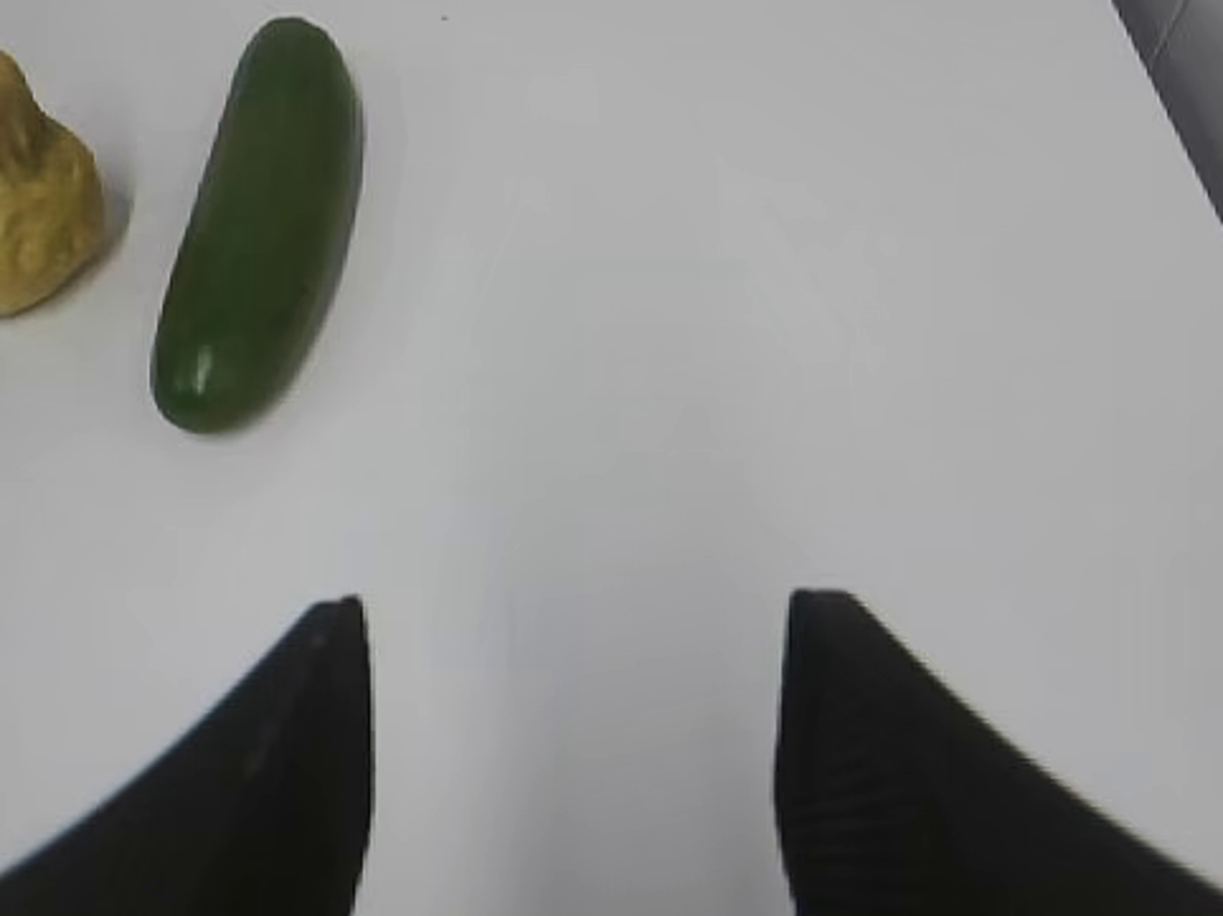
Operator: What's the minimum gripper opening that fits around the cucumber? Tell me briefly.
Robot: It's about 5.1 cm across.
